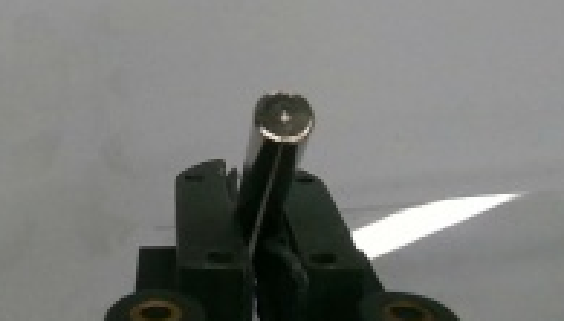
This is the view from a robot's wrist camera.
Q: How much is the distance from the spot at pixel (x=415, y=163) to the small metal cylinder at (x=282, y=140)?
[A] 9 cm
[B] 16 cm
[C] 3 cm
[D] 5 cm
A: A
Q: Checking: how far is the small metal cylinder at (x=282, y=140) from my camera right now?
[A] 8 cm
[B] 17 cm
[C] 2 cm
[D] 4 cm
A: A
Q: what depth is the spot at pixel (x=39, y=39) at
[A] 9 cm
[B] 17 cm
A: B
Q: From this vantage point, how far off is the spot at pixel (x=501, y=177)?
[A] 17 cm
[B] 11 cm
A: A
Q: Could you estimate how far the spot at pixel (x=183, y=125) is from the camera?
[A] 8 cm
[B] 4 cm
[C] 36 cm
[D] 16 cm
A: D
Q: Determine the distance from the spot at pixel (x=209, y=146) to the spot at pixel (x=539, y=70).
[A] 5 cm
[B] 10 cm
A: B
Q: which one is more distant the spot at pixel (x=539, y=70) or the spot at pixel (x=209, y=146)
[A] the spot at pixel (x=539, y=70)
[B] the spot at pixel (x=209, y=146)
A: A
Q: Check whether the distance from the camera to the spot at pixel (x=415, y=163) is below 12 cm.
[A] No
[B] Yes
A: A
